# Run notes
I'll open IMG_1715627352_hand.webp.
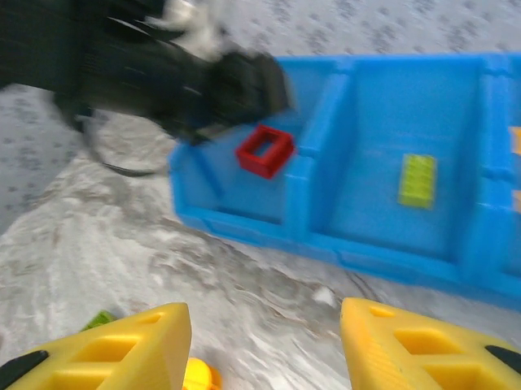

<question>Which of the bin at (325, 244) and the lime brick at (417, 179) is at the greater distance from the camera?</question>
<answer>The lime brick.</answer>
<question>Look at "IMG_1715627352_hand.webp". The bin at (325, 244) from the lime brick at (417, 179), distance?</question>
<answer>5.7 inches.</answer>
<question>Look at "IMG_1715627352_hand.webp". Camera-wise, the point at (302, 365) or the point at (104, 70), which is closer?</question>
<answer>The point at (104, 70).</answer>
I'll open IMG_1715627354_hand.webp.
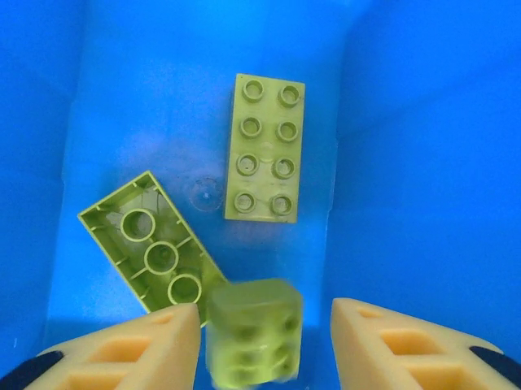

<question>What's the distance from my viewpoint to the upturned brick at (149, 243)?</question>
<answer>5.2 inches.</answer>
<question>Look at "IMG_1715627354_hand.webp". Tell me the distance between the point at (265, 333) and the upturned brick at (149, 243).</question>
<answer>2.5 inches.</answer>
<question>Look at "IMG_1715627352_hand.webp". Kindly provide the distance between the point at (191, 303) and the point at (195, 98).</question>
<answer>9.0 inches.</answer>
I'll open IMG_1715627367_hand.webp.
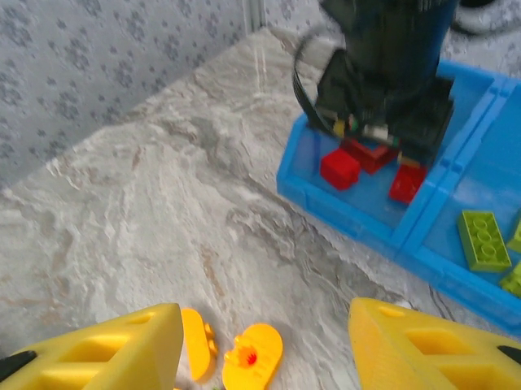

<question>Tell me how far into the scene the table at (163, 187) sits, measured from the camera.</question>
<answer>17.4 inches.</answer>
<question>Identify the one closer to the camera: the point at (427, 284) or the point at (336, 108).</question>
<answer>The point at (336, 108).</answer>
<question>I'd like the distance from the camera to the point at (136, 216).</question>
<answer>16.3 inches.</answer>
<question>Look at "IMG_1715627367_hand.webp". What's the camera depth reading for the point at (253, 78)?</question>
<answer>23.4 inches.</answer>
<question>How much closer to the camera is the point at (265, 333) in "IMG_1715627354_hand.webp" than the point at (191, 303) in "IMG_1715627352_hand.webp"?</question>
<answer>10.2 inches.</answer>
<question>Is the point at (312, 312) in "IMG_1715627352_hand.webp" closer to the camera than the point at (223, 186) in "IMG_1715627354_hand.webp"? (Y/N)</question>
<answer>N.</answer>
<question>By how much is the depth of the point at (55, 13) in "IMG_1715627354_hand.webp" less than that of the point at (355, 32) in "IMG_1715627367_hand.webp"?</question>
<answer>1.8 inches.</answer>
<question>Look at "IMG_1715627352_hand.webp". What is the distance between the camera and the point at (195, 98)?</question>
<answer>9.5 inches.</answer>
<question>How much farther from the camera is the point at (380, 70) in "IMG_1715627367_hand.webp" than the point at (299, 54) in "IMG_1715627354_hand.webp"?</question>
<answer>1.0 inches.</answer>
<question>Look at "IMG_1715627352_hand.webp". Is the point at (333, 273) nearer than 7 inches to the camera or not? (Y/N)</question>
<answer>N.</answer>
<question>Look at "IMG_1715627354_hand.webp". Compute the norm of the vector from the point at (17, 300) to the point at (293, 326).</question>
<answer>4.2 inches.</answer>
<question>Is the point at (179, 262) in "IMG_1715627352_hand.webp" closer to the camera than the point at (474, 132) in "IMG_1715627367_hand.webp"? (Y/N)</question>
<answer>N.</answer>
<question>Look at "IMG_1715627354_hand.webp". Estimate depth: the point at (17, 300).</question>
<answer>4.8 inches.</answer>
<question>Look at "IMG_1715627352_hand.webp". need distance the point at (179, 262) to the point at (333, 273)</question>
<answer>7.4 inches.</answer>
